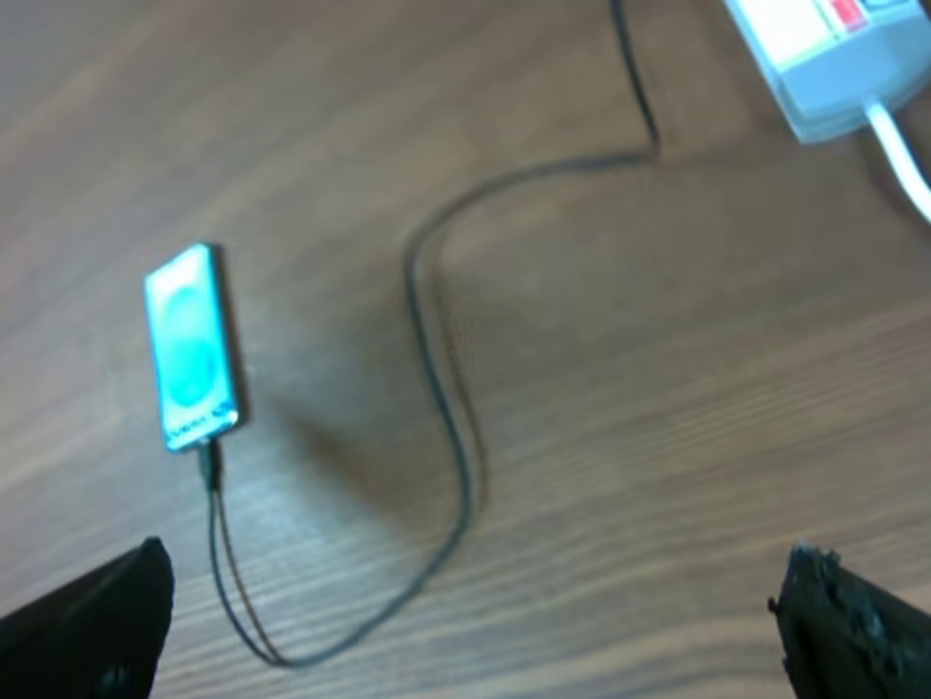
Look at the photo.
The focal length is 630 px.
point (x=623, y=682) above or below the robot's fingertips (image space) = below
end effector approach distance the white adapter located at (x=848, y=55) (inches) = 9.8
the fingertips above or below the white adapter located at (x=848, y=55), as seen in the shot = below
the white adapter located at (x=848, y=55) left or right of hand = right
